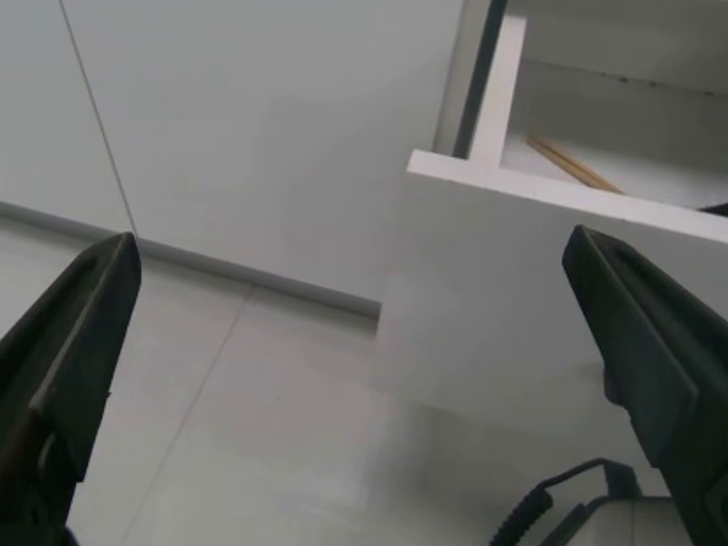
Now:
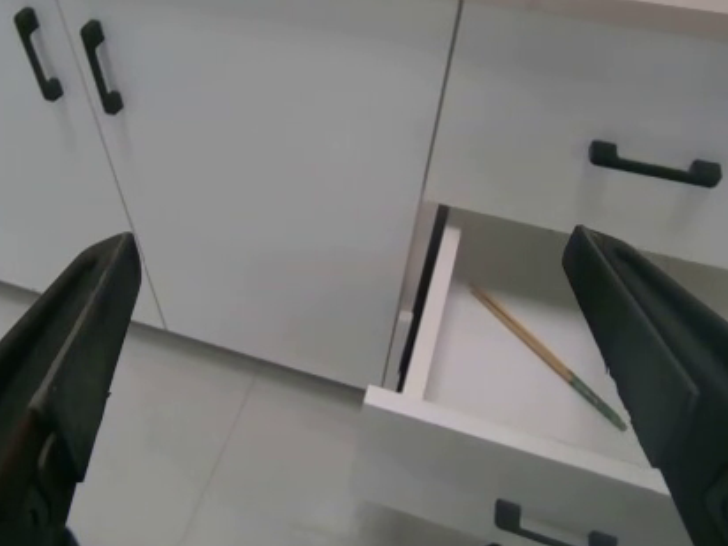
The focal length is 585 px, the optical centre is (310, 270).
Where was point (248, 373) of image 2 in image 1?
[239, 298]
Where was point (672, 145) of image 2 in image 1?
out of view
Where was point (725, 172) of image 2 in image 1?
out of view
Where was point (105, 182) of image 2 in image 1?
[45, 1]
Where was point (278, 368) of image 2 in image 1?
[275, 292]
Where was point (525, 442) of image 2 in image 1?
[684, 220]
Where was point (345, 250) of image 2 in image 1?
[361, 74]
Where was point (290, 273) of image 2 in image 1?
[288, 125]
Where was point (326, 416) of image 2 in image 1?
[333, 346]
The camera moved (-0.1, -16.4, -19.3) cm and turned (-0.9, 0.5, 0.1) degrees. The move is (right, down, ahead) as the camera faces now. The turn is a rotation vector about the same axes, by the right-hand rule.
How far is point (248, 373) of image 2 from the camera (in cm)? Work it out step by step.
In image 1: (239, 298)
Lens distortion: small
Without the rotation = (239, 298) rotated by (0.9, -0.5, -0.1) degrees = (234, 289)
Disparity in y = 289 - 373 = -84 px
Pixels from centre = 289 - 270 = 19 px
Depth = (focal length * move down - pixels from centre * move ahead) / disparity = (585 * (-16.4) - 19 * (-19.3)) / (-84) = (-9594 - (-366.7)) / (-84) = -9227.3 / (-84) = 109.8 cm
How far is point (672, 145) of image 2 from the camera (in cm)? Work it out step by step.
In image 1: out of view, so can't triangulate
Estimated depth ~ 50.0 cm
